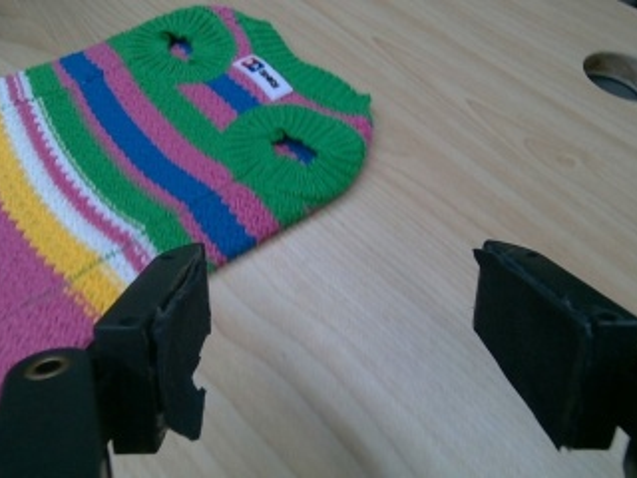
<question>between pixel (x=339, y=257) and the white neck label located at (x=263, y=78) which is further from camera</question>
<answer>The white neck label located at (x=263, y=78).</answer>
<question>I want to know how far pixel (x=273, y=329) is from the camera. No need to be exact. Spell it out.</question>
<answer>Seventeen centimetres.</answer>
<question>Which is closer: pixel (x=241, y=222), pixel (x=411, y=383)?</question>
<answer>Pixel (x=411, y=383).</answer>
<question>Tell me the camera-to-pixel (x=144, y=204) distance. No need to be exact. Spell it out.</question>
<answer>Nineteen centimetres.</answer>
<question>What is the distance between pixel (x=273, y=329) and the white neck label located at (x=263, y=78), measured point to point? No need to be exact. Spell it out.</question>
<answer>Fourteen centimetres.</answer>
